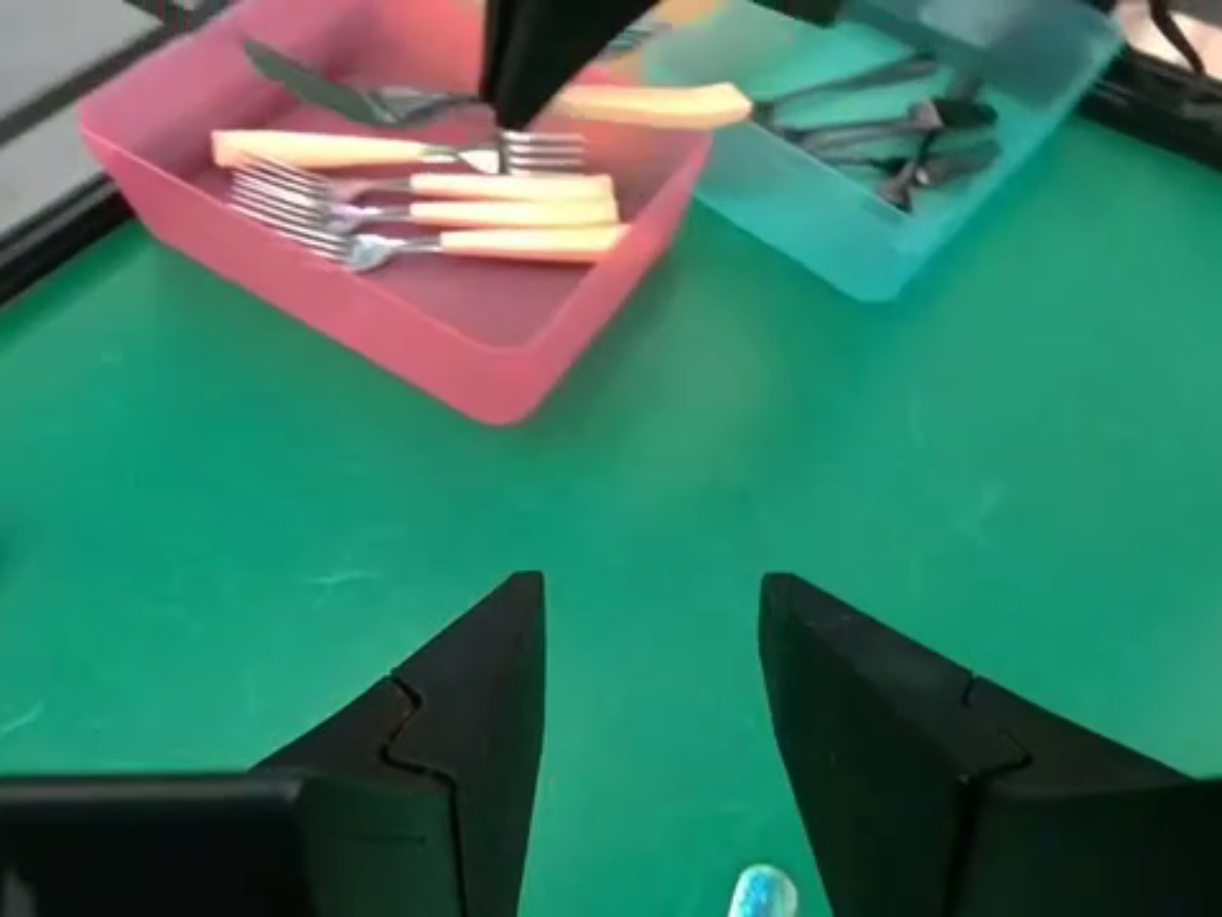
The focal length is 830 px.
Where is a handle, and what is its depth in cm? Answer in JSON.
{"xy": [311, 151], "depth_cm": 45.2}
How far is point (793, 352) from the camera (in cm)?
42.2
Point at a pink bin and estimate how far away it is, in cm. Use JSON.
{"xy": [454, 345], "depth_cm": 33.9}
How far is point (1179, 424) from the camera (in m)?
0.417
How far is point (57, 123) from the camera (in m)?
1.724
